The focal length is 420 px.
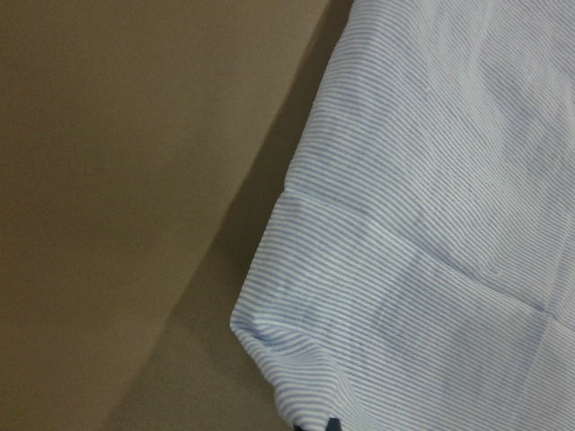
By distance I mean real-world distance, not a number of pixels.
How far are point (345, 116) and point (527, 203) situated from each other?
14.9 cm

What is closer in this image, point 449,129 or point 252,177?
point 252,177

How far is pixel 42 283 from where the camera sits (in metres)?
0.160

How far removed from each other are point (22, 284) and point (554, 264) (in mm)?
303

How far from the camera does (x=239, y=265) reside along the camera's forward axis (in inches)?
7.62

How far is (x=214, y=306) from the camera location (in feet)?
0.622

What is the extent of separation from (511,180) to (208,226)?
192mm

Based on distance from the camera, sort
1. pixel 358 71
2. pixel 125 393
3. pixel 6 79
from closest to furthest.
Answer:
pixel 6 79
pixel 125 393
pixel 358 71

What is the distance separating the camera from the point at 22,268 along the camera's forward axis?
0.157 meters

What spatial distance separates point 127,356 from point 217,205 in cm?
7.4

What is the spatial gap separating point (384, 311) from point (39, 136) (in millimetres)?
175

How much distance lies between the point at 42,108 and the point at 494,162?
0.238 meters

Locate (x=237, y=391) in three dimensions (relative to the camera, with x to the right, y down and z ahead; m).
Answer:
(-0.024, 0.081, 0.196)

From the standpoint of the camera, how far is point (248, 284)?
18.0cm

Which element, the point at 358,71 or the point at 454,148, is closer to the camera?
the point at 358,71

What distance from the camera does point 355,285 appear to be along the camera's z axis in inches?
7.98

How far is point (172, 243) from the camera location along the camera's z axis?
181 mm

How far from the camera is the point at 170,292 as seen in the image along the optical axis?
181 millimetres

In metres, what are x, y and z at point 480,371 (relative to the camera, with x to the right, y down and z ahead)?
(0.116, 0.093, 0.252)

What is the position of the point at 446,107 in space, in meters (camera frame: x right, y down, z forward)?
(0.088, -0.061, 0.231)

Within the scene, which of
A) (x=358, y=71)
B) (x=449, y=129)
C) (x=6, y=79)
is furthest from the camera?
(x=449, y=129)

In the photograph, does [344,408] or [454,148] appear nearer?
[344,408]

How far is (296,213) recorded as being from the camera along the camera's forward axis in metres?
0.186
